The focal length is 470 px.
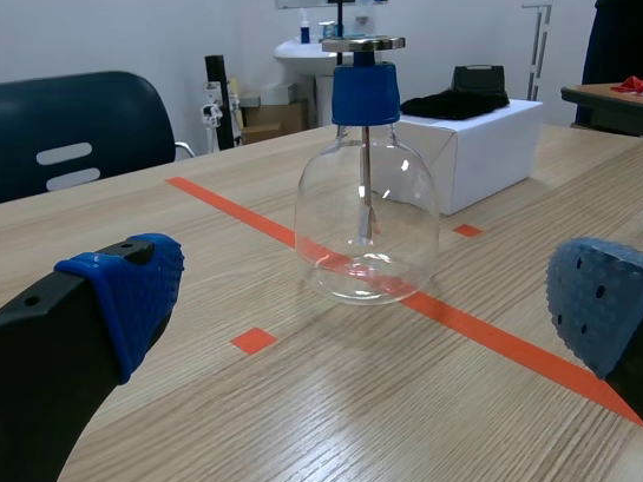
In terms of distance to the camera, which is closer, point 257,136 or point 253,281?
point 253,281

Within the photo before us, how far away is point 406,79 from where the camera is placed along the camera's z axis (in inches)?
102.07

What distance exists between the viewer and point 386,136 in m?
0.280

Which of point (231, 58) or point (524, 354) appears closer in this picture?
point (524, 354)

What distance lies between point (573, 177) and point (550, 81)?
2.360 metres

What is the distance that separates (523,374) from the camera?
24.2 cm

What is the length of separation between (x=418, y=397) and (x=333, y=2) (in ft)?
8.563

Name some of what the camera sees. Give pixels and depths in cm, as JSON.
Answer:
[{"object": "electroscope", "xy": [367, 193], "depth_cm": 26.4}]

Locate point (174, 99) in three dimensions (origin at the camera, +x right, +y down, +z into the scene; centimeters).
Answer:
(-73.2, -70.2, 232.1)

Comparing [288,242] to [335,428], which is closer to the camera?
[335,428]

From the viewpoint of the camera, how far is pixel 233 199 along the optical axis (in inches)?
19.38

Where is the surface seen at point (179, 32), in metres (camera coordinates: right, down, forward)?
(-0.678, -0.999, 2.246)

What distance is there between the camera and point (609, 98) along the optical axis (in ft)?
2.843

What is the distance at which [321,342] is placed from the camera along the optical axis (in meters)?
0.273

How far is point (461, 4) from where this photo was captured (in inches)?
94.93

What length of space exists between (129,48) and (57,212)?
1.888 metres

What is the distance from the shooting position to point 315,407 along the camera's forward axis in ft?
0.748

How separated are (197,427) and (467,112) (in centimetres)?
37.3
